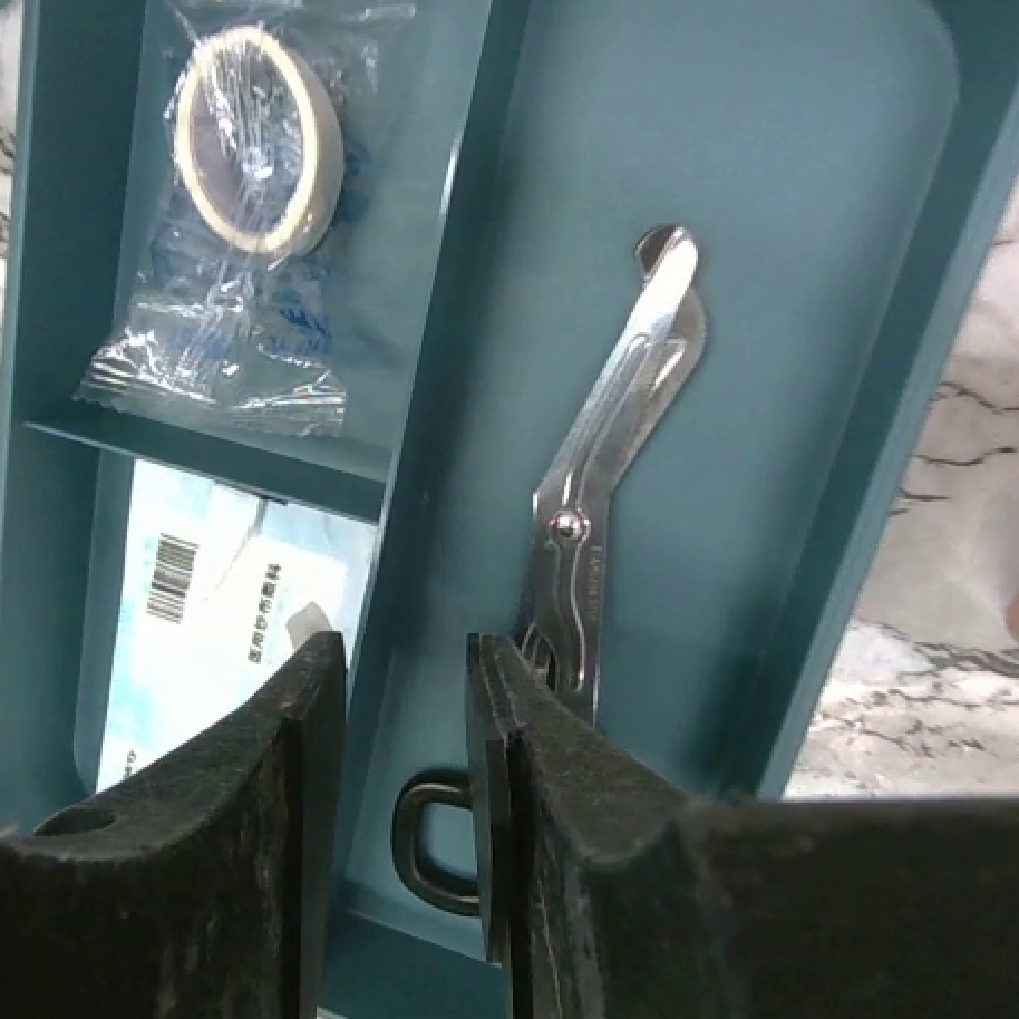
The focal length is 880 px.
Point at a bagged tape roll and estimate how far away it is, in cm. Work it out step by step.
Location: (226, 105)
Edges: (175, 141), (342, 141)
Span in the image = 342 - 175 = 167 px
True span: about 3.0 cm
Depth = focal length * true span / span in the image = 880 * 3.0 / 167 = 15.8 cm
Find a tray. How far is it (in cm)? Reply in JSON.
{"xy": [835, 143], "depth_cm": 14.4}
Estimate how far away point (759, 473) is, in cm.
15.9
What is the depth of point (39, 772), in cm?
19.9
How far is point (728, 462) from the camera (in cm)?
16.0
